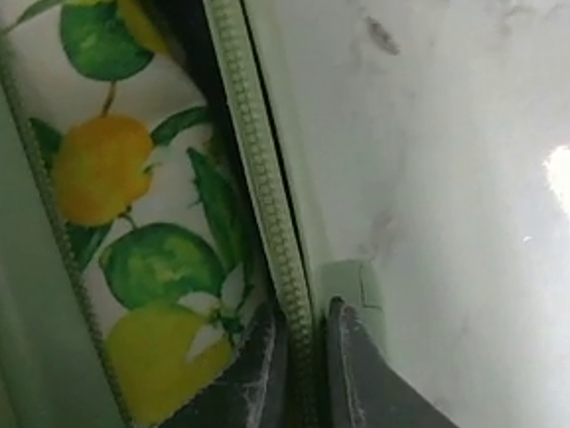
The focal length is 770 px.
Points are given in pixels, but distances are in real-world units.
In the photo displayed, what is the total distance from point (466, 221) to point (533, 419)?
6.8 centimetres

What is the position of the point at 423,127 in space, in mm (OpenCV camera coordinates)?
(43, -27, 236)

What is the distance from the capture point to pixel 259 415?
0.302ft

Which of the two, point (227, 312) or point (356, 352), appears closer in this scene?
point (356, 352)

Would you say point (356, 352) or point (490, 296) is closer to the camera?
point (356, 352)

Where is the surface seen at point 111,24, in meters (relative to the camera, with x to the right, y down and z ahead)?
(-0.039, -0.042, 0.174)

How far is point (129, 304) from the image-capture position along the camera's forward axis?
0.174 metres

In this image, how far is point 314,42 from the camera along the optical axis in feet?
0.785

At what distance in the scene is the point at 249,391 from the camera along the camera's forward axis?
99mm

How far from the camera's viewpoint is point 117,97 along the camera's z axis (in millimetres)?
173

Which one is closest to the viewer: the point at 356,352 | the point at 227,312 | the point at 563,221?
the point at 356,352

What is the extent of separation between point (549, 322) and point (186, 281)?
0.409ft

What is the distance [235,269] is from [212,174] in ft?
0.071

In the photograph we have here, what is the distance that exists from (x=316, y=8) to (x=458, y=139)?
59 millimetres

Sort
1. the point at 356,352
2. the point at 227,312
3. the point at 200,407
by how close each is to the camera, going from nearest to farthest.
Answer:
the point at 200,407 → the point at 356,352 → the point at 227,312

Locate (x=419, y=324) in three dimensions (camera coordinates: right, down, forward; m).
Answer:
(0.043, 0.036, 0.247)

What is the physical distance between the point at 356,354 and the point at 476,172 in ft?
0.442

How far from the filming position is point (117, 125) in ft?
0.568

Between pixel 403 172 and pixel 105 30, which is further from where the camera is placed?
pixel 403 172

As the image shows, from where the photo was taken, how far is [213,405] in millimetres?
95

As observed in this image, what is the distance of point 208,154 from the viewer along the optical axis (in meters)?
0.173

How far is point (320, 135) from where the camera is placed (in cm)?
24.4
